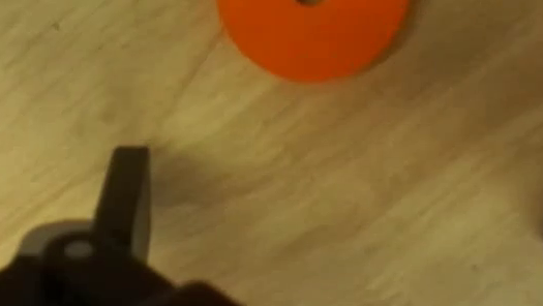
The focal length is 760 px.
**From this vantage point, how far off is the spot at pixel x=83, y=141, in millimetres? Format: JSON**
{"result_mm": 163}

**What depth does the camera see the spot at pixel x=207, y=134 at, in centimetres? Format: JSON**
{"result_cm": 16.3}

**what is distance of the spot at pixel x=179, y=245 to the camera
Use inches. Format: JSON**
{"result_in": 6.7}

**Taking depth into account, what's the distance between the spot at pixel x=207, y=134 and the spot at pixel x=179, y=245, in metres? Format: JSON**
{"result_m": 0.026}

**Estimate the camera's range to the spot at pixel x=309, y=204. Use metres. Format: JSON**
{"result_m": 0.167}

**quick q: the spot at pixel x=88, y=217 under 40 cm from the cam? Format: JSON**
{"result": true}

